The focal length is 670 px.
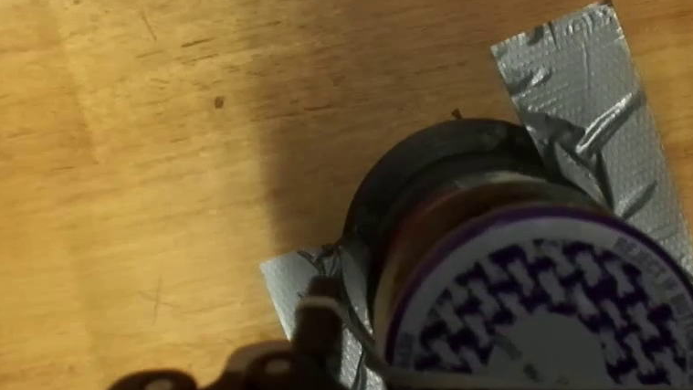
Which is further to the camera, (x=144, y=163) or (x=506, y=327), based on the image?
(x=144, y=163)

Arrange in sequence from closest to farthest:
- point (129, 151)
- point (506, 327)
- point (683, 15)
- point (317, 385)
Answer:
point (317, 385) → point (506, 327) → point (683, 15) → point (129, 151)

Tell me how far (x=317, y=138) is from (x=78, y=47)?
0.10 meters

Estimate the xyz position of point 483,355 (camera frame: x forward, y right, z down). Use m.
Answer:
(0.142, 0.030, 0.035)

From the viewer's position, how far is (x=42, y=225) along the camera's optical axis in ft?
0.91

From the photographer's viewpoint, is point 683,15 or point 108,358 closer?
point 683,15

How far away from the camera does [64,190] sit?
0.900 ft

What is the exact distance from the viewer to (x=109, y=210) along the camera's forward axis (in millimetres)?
274

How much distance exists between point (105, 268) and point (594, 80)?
8.12 inches

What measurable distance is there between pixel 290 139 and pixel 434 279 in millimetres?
133

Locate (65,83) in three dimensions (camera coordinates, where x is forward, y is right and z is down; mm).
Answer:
(268, -108, -43)

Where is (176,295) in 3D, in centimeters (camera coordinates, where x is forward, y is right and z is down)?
(27.6, -6.8, 4.1)

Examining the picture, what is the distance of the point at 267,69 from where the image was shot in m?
0.26

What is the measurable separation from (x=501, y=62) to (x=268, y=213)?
0.11 meters

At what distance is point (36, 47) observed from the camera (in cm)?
26.7

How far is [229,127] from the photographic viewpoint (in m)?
0.27

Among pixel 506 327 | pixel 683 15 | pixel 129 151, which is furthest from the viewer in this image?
pixel 129 151

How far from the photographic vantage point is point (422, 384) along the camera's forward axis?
0.14 metres

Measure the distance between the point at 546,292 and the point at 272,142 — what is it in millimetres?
149

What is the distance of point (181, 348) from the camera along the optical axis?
0.915ft

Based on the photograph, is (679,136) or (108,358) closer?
(679,136)

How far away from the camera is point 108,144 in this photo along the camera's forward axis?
270 millimetres
